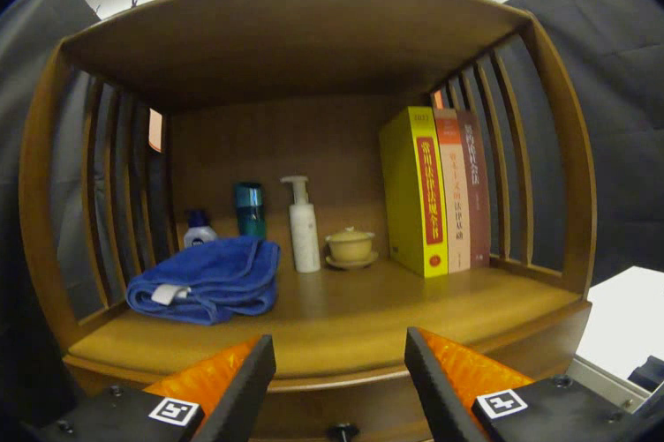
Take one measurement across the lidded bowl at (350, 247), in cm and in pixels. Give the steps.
Actual size ~ 8.0 cm
Edges: (325, 248), (373, 248)
Apparent size = 373 - 325 = 48 px
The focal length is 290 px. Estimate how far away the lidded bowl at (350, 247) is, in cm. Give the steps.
Depth = focal length * actual size / apparent size = 290 * 8.0 / 48 = 48.3 cm
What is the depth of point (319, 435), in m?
0.175
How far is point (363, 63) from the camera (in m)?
0.395
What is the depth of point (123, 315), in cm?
27.9
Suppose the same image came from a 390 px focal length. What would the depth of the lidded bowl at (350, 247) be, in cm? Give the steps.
Depth = focal length * actual size / apparent size = 390 * 8.0 / 48 = 65.0 cm
